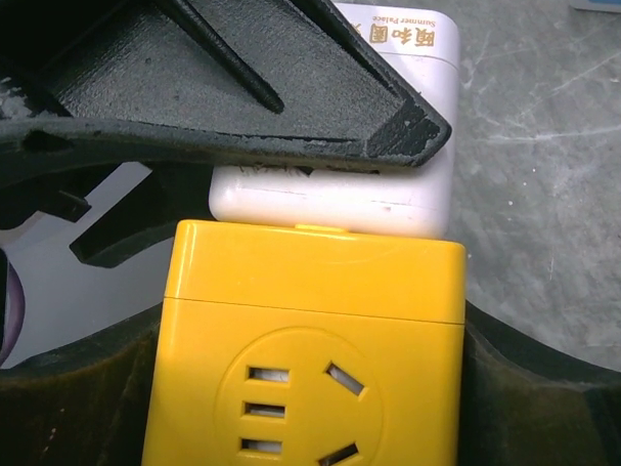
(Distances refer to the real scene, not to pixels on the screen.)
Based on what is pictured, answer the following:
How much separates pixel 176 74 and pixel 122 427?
0.071 meters

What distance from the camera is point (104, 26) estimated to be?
0.101 metres

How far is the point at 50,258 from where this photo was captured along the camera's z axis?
0.552 m

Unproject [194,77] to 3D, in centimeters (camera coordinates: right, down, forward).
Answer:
(-2.5, -3.4, 9.7)

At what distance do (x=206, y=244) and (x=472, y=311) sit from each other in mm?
63

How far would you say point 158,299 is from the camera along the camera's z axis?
44.2 cm

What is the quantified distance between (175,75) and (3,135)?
34 millimetres

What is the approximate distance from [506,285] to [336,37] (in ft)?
0.773

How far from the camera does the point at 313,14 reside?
95 millimetres

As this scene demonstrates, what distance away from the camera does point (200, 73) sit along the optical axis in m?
0.097

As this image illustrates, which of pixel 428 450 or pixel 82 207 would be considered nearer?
pixel 428 450

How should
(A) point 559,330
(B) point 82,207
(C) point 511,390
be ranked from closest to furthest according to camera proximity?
1. (C) point 511,390
2. (B) point 82,207
3. (A) point 559,330

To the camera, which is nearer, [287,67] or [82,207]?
[287,67]

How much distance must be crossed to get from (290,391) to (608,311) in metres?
0.243

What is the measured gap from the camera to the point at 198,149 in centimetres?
9.3

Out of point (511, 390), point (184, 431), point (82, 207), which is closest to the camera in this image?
point (511, 390)

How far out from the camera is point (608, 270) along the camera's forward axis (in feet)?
0.827

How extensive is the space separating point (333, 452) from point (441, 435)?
0.021 metres

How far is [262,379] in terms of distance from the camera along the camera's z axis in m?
0.088

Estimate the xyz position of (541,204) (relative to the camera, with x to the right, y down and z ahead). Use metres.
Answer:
(0.150, -0.019, 0.277)

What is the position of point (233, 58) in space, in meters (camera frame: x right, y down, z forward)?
(-0.016, -0.037, 0.094)

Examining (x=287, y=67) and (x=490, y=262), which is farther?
(x=490, y=262)

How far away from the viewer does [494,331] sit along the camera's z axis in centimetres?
9.2
